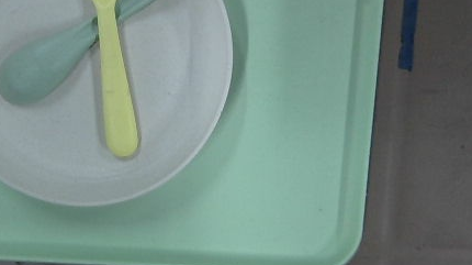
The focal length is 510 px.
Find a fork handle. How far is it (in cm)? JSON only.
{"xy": [118, 107], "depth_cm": 35.3}
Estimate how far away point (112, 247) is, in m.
0.372
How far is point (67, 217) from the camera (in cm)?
36.9
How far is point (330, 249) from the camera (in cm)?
37.6
